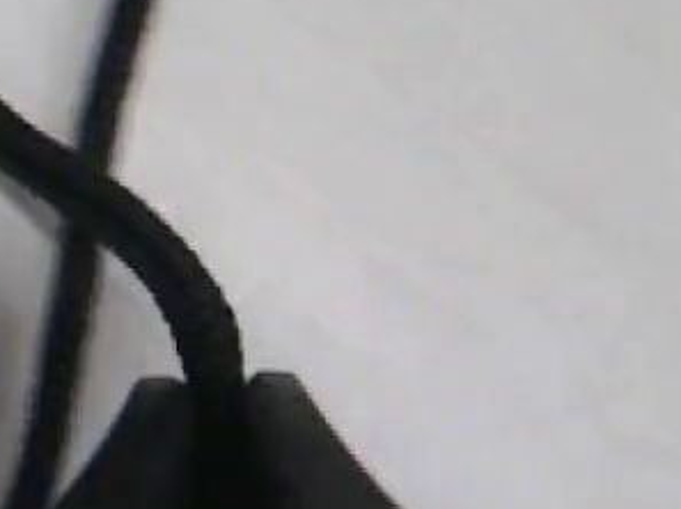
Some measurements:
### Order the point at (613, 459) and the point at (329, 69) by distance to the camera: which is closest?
point at (329, 69)

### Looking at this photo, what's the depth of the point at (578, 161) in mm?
208

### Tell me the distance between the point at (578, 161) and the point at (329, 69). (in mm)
50

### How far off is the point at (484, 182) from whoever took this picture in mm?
201

